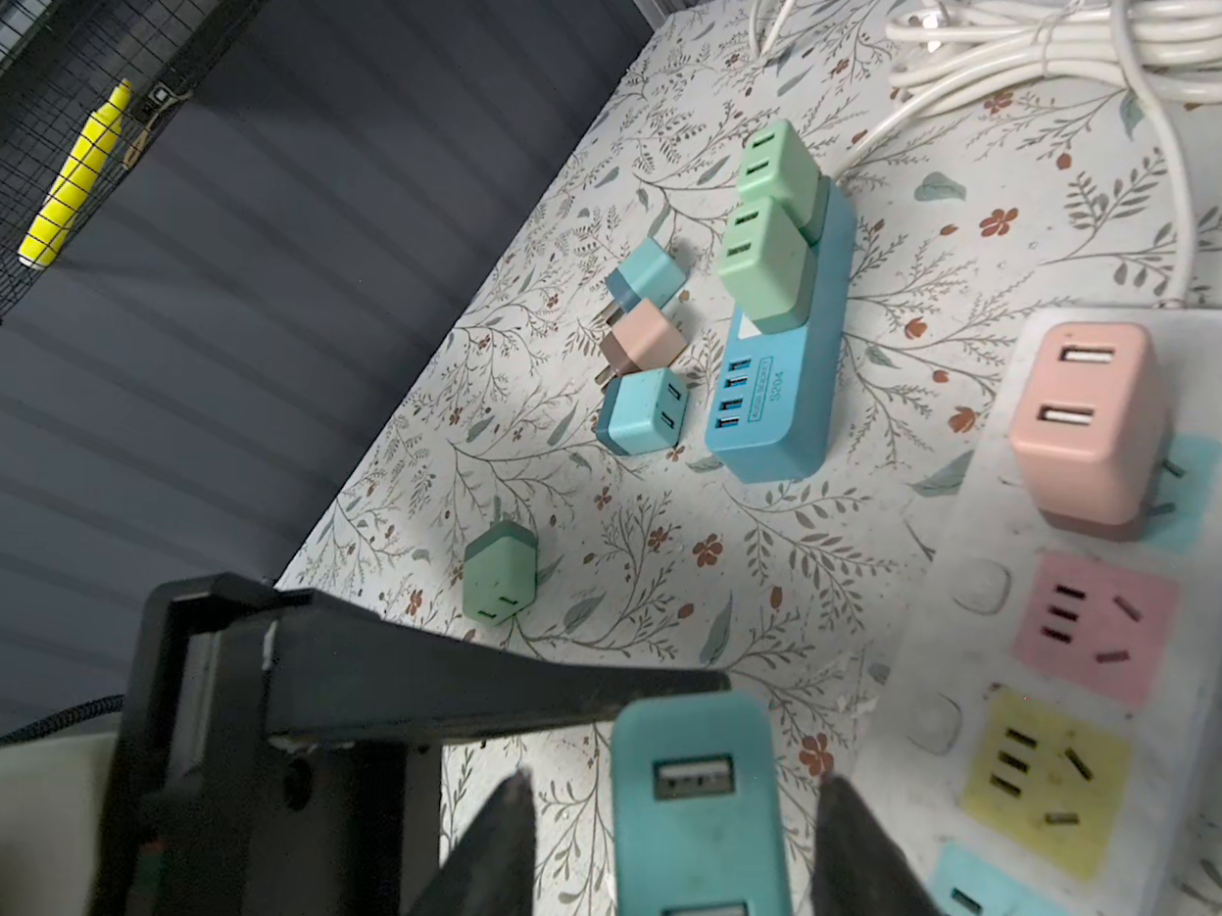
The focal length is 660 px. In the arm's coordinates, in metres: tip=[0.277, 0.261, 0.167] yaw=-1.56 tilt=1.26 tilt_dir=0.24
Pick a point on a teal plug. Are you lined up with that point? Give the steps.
Teal plug: pixel (704, 892)
Where the gripper would land, going straight down: (686, 818)
Error right in the image ~ 0.000 m
Error up in the image ~ -0.008 m
Image right, in the arm's axes = (cos(yaw), sin(yaw)) = (cos(-1.56), sin(-1.56)) = (0.011, -1.000)
Image up, in the arm's axes = (-sin(yaw), cos(yaw)) = (1.000, 0.011)
Move = error right * image right + error up * image up = 0.000 * (0.011, -1.000) + (-0.008) * (1.000, 0.011) = (-0.008, 0.000) m
Goal = tip + move = (0.277, 0.261) + (-0.008, 0.000) = (0.269, 0.261) m
Length of the move = sqrt((-0.008)**2 + 0.000**2) = 0.008 m
Lined up (within 0.02 m)? 0.008 < 0.02, so yes
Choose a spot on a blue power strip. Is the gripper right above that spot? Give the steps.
Blue power strip: pixel (769, 410)
Where the gripper would land, going straight down: (686, 818)
Error right in the image ~ -0.029 m (measured parallel to the ground, though from here the point appears right of the landing spot)
Error up in the image ~ 0.180 m
Image right, in the arm's axes = (cos(yaw), sin(yaw)) = (cos(-1.56), sin(-1.56)) = (0.011, -1.000)
Image up, in the arm's axes = (-sin(yaw), cos(yaw)) = (1.000, 0.011)
Move = error right * image right + error up * image up = -0.029 * (0.011, -1.000) + 0.180 * (1.000, 0.011) = (0.180, 0.031) m
Goal = tip + move = (0.277, 0.261) + (0.180, 0.031) = (0.457, 0.292) m
Length of the move = sqrt(0.180**2 + 0.031**2) = 0.183 m
Lined up (within 0.02 m)? 0.183 >= 0.02, so no
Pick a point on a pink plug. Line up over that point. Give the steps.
Pink plug: pixel (1090, 431)
Where the gripper would land, going straight down: (686, 818)
Error right in the image ~ 0.075 m
Error up in the image ~ 0.082 m
Image right, in the arm's axes = (cos(yaw), sin(yaw)) = (cos(-1.56), sin(-1.56)) = (0.011, -1.000)
Image up, in the arm's axes = (-sin(yaw), cos(yaw)) = (1.000, 0.011)
Move = error right * image right + error up * image up = 0.075 * (0.011, -1.000) + 0.082 * (1.000, 0.011) = (0.083, -0.074) m
Goal = tip + move = (0.277, 0.261) + (0.083, -0.074) = (0.360, 0.187) m
Length of the move = sqrt(0.083**2 + (-0.074)**2) = 0.111 m
Lined up already (within 0.02 m)? 0.111 >= 0.02, so no
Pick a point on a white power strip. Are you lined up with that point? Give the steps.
White power strip: pixel (1083, 774)
Where the gripper would land, going straight down: (686, 818)
Error right in the image ~ 0.042 m
Error up in the image ~ 0.025 m
Image right, in the arm's axes = (cos(yaw), sin(yaw)) = (cos(-1.56), sin(-1.56)) = (0.011, -1.000)
Image up, in the arm's axes = (-sin(yaw), cos(yaw)) = (1.000, 0.011)
Move = error right * image right + error up * image up = 0.042 * (0.011, -1.000) + 0.025 * (1.000, 0.011) = (0.025, -0.042) m
Goal = tip + move = (0.277, 0.261) + (0.025, -0.042) = (0.302, 0.219) m
Length of the move = sqrt(0.025**2 + (-0.042)**2) = 0.049 m
Lined up (within 0.02 m)? 0.049 >= 0.02, so no
